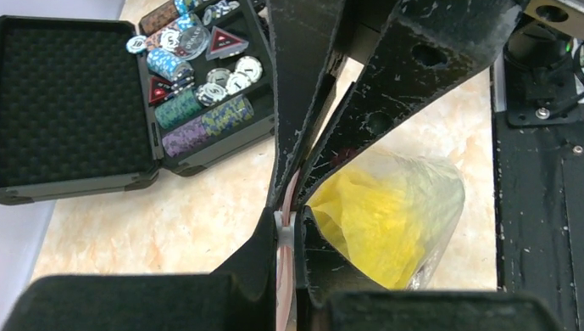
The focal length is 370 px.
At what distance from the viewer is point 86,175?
50.7 centimetres

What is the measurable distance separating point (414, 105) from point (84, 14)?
2.819ft

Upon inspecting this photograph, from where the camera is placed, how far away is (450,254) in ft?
1.339

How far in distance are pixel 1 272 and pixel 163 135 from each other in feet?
1.245

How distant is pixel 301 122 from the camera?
4.60 inches

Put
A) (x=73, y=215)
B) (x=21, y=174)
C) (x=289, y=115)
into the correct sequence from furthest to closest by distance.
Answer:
(x=73, y=215), (x=21, y=174), (x=289, y=115)

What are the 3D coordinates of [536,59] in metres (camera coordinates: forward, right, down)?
(0.415, 0.279, -0.120)

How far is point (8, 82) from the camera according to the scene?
0.543m

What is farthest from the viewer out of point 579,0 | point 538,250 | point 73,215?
point 73,215

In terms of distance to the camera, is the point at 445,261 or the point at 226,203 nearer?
the point at 445,261

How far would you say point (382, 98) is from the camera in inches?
3.74

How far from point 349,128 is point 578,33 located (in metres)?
0.057

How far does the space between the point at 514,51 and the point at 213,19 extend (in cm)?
44.1

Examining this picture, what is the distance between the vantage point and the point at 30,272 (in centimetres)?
63.1

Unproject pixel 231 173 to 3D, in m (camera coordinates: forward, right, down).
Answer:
(0.546, -0.090, 0.012)

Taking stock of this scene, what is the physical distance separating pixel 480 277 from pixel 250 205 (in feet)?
0.971

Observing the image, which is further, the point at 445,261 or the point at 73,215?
the point at 73,215

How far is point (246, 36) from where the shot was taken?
576mm

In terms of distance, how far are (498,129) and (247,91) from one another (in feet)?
1.072

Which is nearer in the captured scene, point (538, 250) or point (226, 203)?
point (538, 250)

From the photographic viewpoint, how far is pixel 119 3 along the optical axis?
83.4 centimetres

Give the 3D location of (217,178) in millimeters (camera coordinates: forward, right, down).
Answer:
(552, -112, 20)

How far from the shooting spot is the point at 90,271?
0.576m
